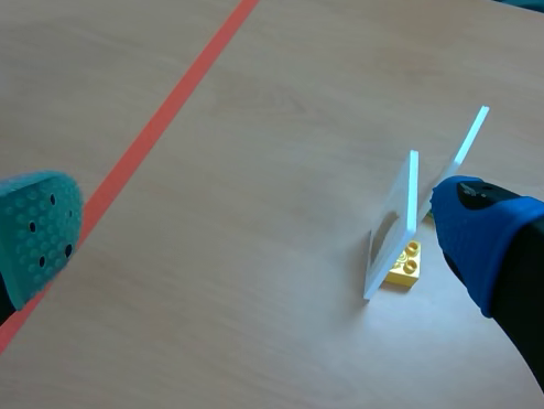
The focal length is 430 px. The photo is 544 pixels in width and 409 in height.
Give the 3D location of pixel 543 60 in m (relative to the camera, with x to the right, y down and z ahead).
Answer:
(0.337, -0.179, 0.502)

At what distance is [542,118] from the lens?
453 millimetres

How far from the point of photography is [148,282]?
0.353m

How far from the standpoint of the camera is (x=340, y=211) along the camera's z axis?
1.278 feet

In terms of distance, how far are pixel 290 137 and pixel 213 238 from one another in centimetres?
13.2

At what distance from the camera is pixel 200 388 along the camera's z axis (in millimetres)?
314

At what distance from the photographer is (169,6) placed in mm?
536

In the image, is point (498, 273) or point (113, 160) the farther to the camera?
point (113, 160)

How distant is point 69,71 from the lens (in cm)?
47.4

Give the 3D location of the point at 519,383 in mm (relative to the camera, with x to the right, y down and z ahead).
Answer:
(186, 134, 317)

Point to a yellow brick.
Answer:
(405, 264)

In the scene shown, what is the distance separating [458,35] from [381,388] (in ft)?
1.424

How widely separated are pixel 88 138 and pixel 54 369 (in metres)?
0.212

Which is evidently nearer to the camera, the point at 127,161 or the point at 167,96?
the point at 127,161

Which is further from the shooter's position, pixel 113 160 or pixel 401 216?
pixel 113 160

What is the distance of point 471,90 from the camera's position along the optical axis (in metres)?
0.472

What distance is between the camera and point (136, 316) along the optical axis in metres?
0.339

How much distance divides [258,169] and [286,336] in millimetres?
157
